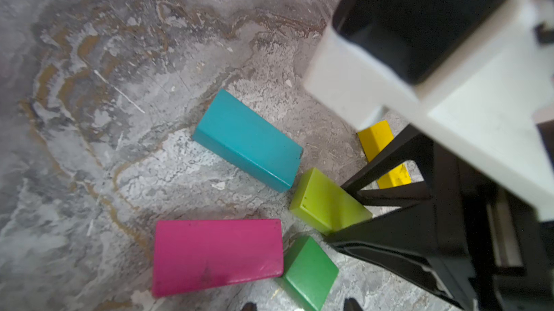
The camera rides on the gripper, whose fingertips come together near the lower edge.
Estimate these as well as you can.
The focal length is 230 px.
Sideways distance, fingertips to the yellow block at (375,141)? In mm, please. right by 64 millimetres
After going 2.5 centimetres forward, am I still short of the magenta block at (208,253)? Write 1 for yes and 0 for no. 0
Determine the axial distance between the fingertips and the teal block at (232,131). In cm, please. 5.8 centimetres
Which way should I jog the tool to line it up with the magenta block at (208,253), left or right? left
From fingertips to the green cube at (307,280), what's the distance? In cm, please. 3.4 centimetres
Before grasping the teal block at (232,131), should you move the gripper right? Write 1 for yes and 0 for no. 0
